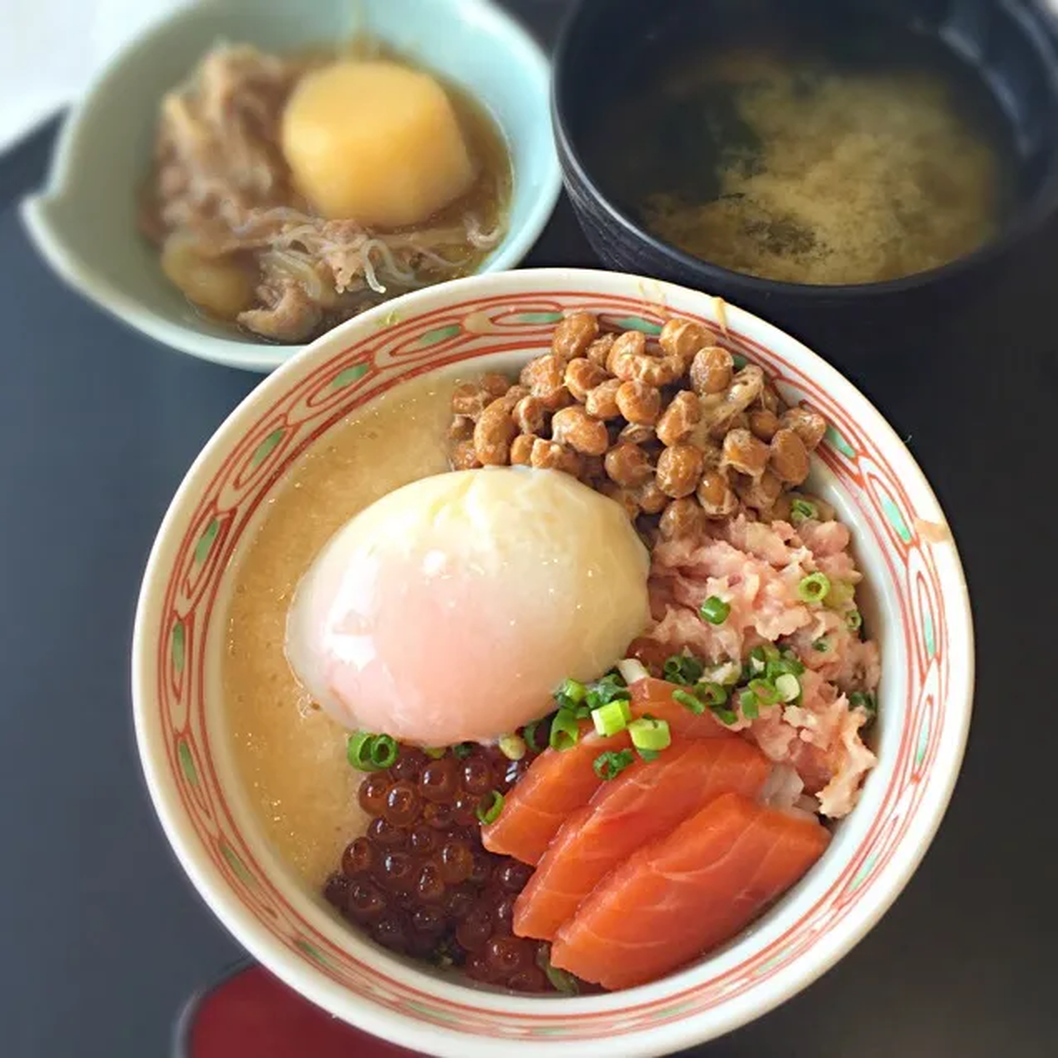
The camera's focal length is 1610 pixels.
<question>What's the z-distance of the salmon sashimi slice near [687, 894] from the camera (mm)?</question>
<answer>approx. 256 mm</answer>
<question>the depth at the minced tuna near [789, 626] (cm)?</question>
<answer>approx. 26.6 cm</answer>
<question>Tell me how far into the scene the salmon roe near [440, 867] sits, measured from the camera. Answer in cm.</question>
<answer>approx. 26.8 cm</answer>
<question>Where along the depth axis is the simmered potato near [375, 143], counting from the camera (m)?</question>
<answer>approx. 0.333 m</answer>
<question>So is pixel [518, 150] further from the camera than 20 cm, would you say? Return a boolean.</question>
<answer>true</answer>
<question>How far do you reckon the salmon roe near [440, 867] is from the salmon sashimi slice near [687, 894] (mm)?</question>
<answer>approx. 42 mm</answer>
